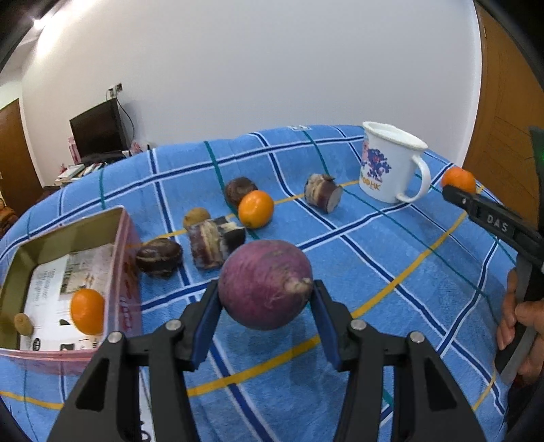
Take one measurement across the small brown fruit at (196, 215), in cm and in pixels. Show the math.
True size: about 2.9 cm
Edge pixels: (182, 223), (207, 210)
Size in pixels = sqrt((207 - 182)^2 + (223 - 210)^2) = 28 px
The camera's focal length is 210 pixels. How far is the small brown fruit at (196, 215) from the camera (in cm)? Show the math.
Depth = focal length * true size / size in pixels = 210 * 2.9 / 28 = 21.8 cm
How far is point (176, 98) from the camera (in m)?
1.058
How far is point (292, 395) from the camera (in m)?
0.099
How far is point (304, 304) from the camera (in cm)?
9.4
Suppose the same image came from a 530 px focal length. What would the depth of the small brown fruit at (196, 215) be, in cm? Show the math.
Depth = focal length * true size / size in pixels = 530 * 2.9 / 28 = 54.9 cm
